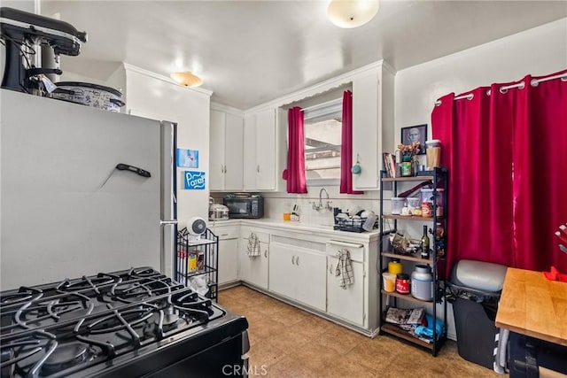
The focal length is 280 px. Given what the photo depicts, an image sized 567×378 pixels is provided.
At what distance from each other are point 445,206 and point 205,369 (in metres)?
2.31

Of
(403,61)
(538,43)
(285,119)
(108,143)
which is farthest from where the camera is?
(285,119)

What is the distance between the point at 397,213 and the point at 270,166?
1.87m

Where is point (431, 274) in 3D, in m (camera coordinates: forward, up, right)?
(2.22, -0.69, 1.19)

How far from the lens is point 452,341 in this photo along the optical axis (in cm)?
235

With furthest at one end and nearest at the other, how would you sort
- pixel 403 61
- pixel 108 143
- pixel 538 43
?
pixel 403 61, pixel 538 43, pixel 108 143

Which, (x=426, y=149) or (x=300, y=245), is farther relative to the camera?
(x=300, y=245)

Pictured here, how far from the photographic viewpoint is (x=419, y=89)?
262cm

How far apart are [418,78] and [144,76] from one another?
8.89 feet

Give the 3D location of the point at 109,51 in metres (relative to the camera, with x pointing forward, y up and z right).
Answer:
(2.42, 1.21, -1.53)

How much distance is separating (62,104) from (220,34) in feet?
4.82

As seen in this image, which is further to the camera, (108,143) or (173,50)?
(173,50)

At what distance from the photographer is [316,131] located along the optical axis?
359 cm

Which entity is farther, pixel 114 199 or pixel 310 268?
pixel 310 268

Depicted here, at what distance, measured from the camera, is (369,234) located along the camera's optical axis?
8.09 feet

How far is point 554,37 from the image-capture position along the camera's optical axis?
196 centimetres

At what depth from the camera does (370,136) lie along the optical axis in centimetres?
266

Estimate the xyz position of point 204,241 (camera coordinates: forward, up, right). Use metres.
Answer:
(3.07, -0.58, -0.88)

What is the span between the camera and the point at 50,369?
0.50 metres

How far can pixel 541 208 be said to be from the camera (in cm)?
195

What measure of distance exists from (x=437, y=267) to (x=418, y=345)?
65 cm

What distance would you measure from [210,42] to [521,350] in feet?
8.74

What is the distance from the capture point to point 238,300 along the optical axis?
10.5ft
